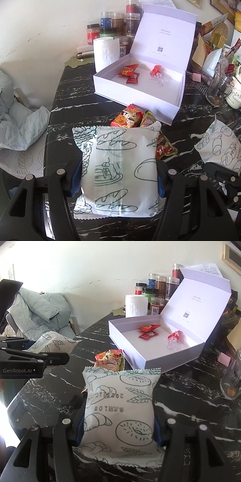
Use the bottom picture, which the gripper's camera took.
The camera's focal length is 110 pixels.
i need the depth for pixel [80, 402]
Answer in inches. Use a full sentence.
The camera depth at pixel [80, 402] is 8.2 inches.

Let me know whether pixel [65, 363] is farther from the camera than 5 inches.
yes

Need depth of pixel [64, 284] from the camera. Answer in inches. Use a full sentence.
From the viewpoint of this photo, pixel [64, 284] is 27.5 inches away.

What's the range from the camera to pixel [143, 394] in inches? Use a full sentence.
The estimated depth of pixel [143, 394] from the camera is 3.5 inches.

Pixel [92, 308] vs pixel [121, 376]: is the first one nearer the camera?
no

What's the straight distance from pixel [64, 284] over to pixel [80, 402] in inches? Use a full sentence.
Measured in 3D, the distance from pixel [64, 284] to pixel [80, 402] is 37.3 inches.

